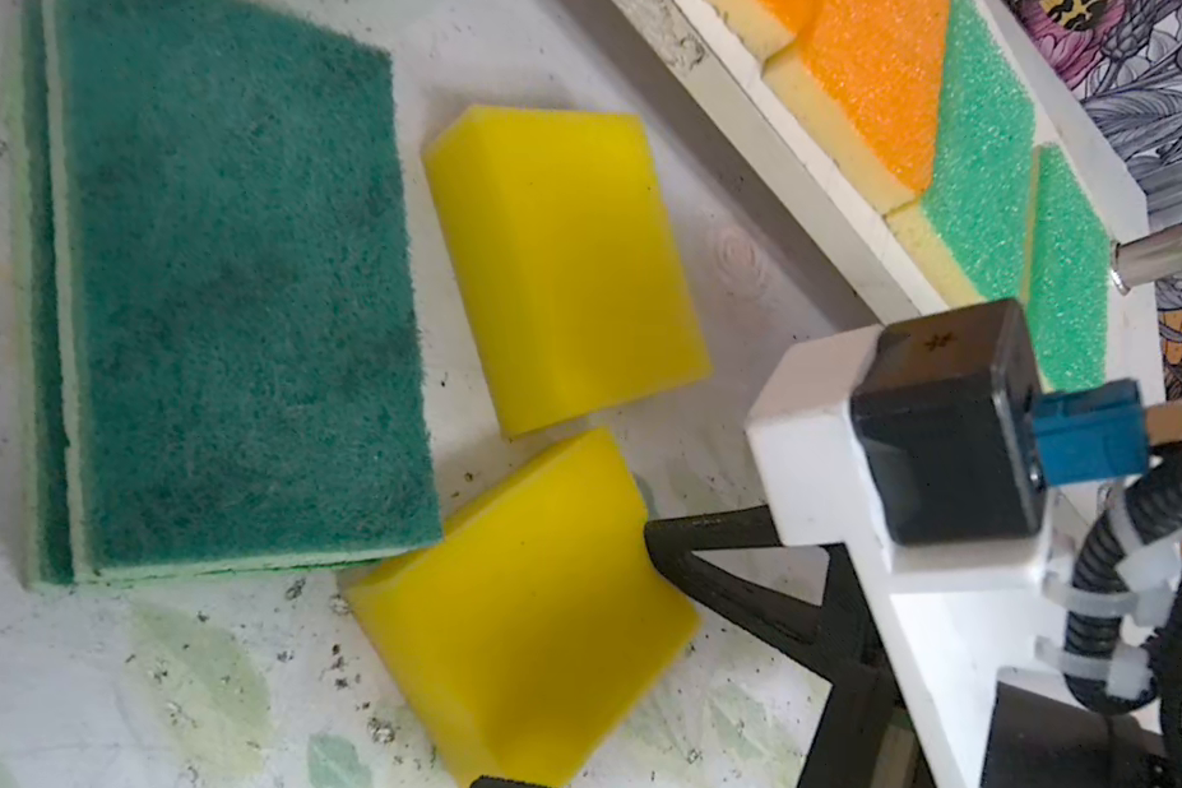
- left or right: which way does the orange sponge at x=857, y=77 go to reach the dark green sponge at x=245, y=427?
- left
- Toward which side of the frame must the yellow foam sponge at x=525, y=629 be moved to get to the orange sponge at x=857, y=77? Say left or right.
- right
- Can you confirm whether the yellow foam sponge at x=525, y=629 is wider than 30 millimeters? Yes or no?
- yes
- Would getting the orange sponge at x=857, y=77 to the dark green sponge at x=245, y=427 involve moving it closer to the camera or farther from the camera?
- closer
